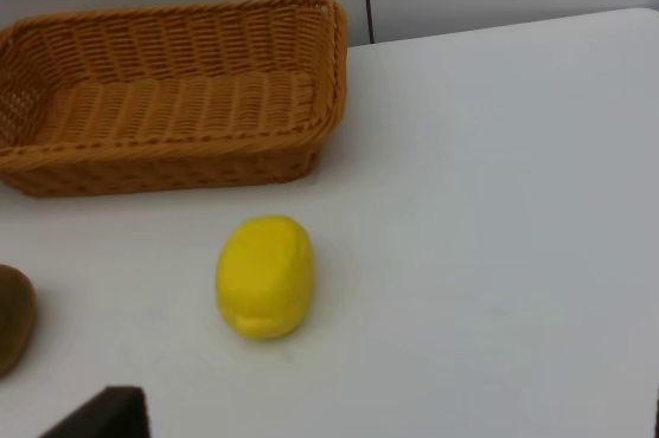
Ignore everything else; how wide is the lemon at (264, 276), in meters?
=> 0.061 meters
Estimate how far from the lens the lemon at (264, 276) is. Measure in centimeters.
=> 41.9 centimeters
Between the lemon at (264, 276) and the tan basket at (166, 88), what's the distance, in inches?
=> 12.1 inches
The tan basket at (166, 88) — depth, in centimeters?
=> 65.2 centimeters
